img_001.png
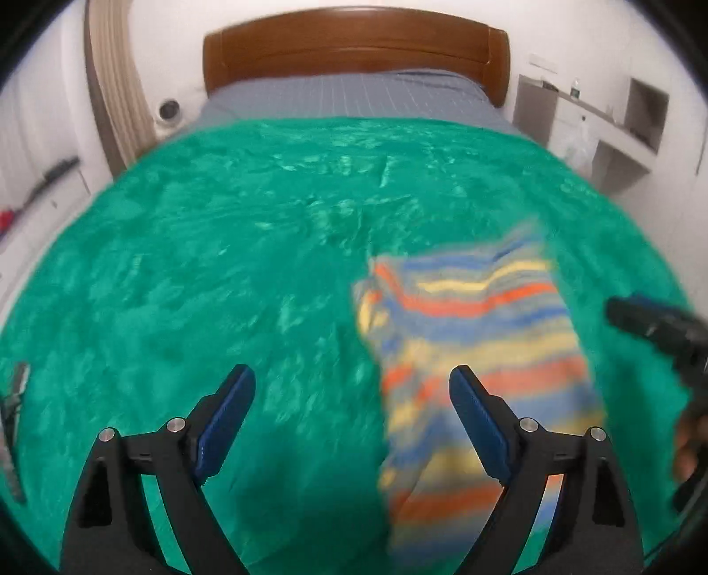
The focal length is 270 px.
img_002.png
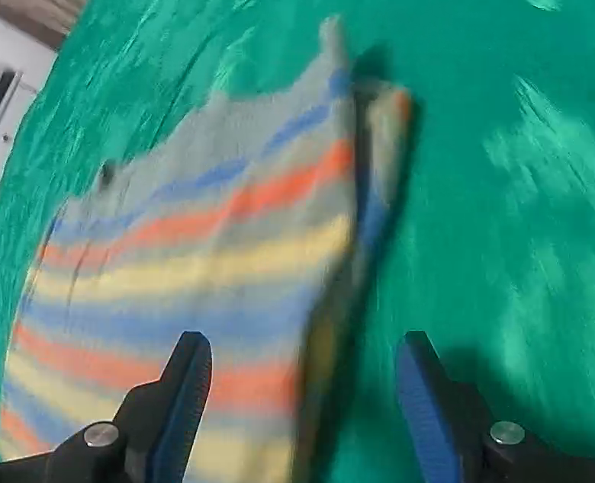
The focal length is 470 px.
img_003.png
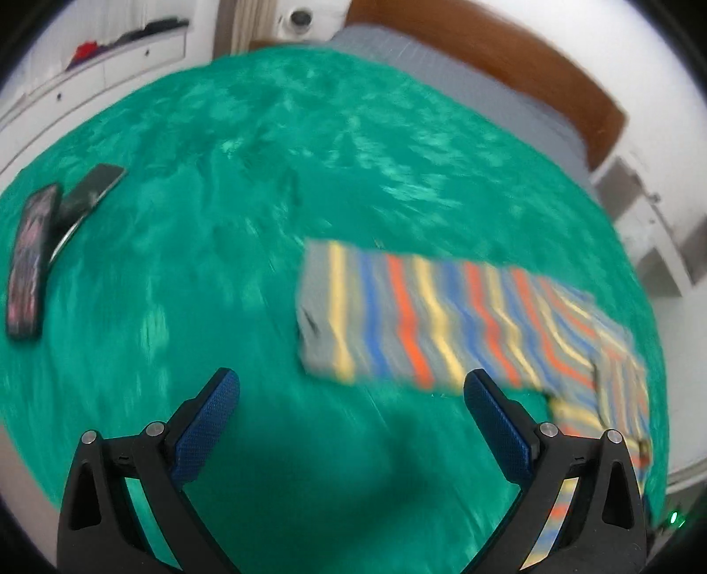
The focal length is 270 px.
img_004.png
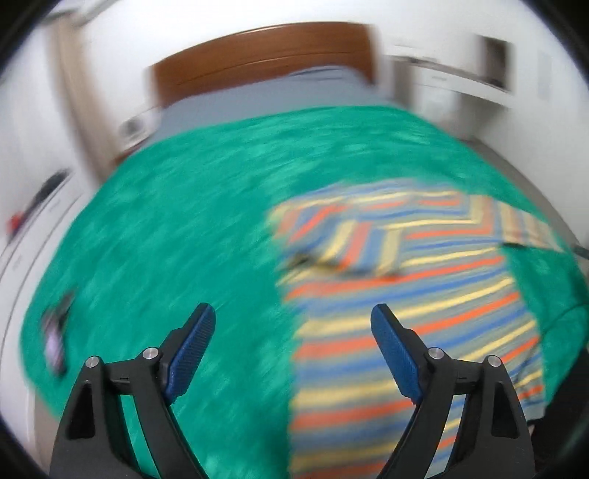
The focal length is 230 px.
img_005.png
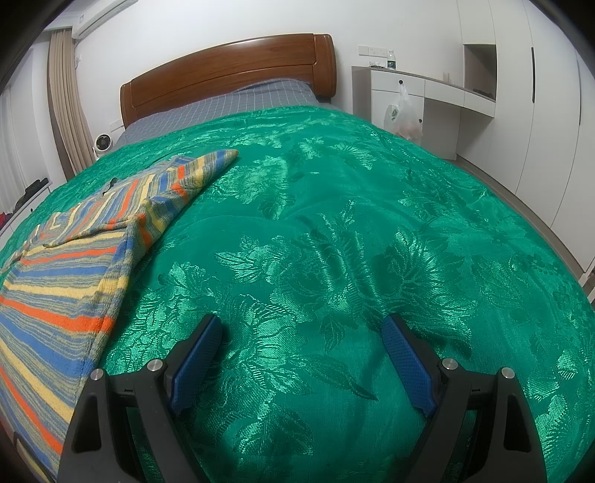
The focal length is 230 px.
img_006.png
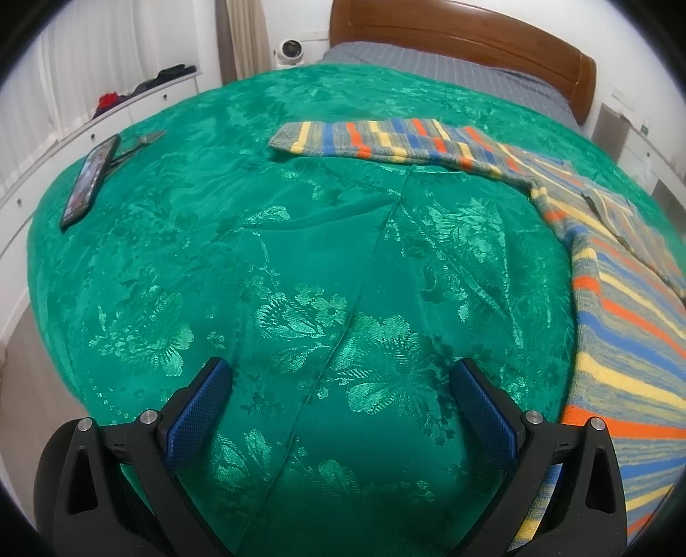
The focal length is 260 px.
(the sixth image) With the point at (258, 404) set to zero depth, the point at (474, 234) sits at 0.050m.
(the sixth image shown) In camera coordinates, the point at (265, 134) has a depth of 0.240m.
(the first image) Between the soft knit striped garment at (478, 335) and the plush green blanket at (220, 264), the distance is 0.268m.
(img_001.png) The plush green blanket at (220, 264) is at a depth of 0.276m.
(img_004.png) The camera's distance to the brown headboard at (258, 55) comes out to 1.209m.
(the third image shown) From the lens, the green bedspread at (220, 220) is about 0.201m away.
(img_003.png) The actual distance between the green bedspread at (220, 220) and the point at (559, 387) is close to 0.348m.
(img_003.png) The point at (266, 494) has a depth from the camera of 0.117m.
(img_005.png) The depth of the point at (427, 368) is 0.063m.
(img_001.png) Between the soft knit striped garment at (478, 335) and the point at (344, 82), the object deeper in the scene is the point at (344, 82).
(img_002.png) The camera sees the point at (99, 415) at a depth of 0.212m.
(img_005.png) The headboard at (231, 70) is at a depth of 1.204m.
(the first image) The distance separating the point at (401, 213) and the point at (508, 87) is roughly 1.784m.
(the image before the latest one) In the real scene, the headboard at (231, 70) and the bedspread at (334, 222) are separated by 1.770m, point to point.
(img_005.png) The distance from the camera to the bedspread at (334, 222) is 0.152m.
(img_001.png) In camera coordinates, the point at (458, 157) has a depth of 0.498m.
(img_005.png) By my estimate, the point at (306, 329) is 0.101m from the camera.
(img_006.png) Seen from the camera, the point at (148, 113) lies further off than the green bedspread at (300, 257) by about 0.983m.
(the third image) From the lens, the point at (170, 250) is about 0.176m away.
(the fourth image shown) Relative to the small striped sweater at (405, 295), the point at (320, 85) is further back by 0.910m.
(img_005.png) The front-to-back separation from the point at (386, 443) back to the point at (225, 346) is 0.037m.
